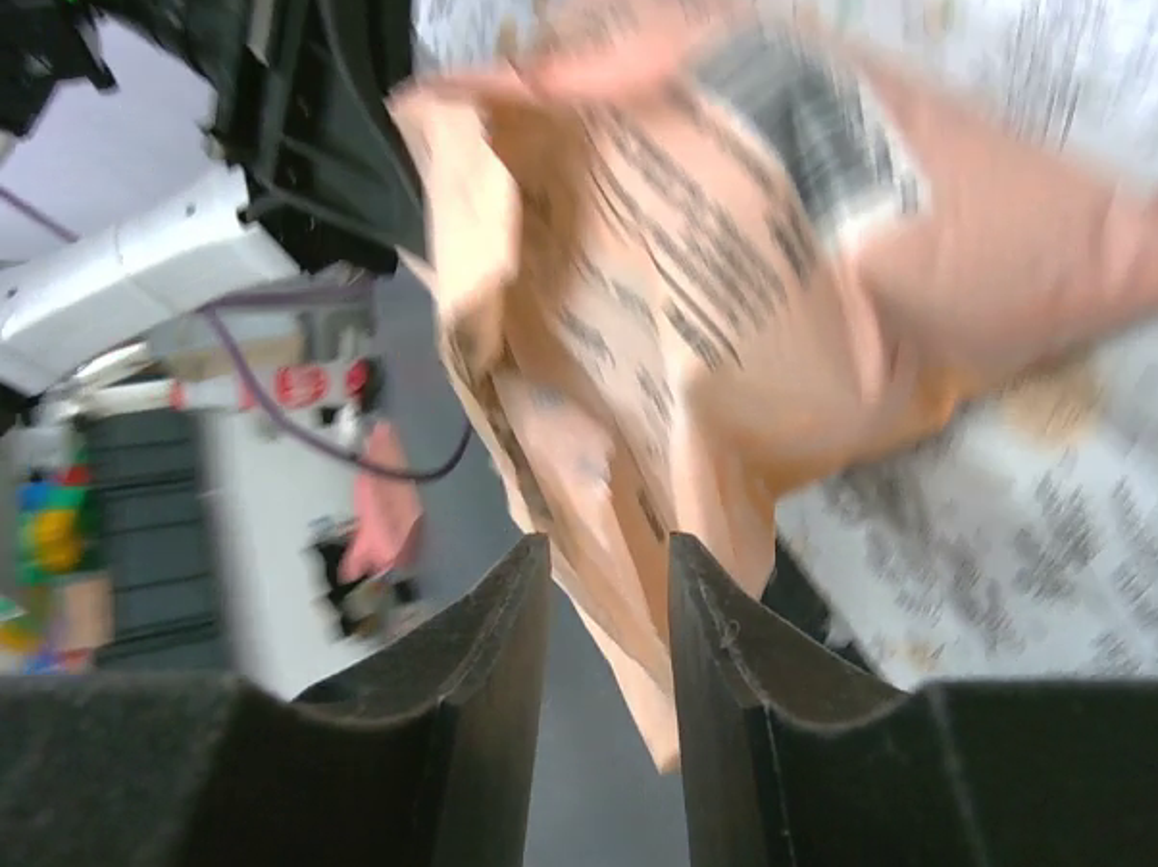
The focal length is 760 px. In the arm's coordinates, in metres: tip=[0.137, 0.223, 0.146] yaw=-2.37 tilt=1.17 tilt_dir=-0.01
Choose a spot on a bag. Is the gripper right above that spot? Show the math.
Bag: pixel (737, 256)
Where the gripper would land: (1010, 479)
Gap right in the image ~ -0.015 m
Gap up in the image ~ 0.059 m
Image right, in the arm's axes = (cos(yaw), sin(yaw)) = (cos(-2.37), sin(-2.37)) = (-0.717, -0.697)
Image up, in the arm's axes = (-sin(yaw), cos(yaw)) = (0.697, -0.717)
Move = gap right * image right + gap up * image up = -0.015 * (-0.717, -0.697) + 0.059 * (0.697, -0.717) = (0.052, -0.032) m
Target = tip + move = (0.137, 0.223) + (0.052, -0.032) = (0.189, 0.191) m
Distance to move = sqrt(0.052**2 + (-0.032)**2) = 0.061 m
Lined up (within 0.02 m)? 0.061 >= 0.02, so no
